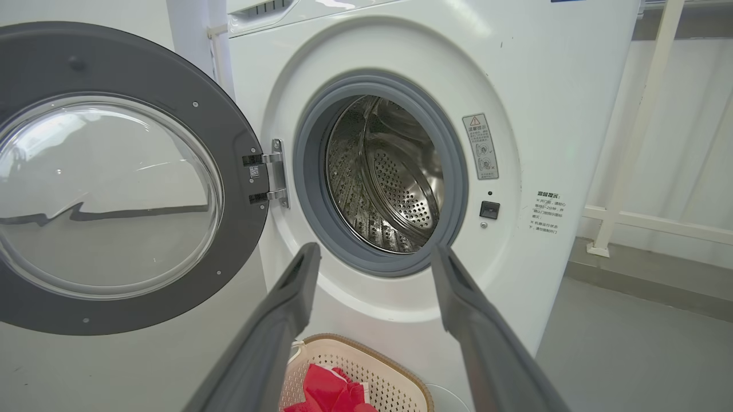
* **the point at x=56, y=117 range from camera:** 34.3 cm
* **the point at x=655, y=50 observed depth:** 80.3 cm
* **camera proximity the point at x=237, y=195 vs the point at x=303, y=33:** The point at x=303, y=33
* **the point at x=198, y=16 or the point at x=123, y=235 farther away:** The point at x=198, y=16
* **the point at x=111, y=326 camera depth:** 45.5 cm
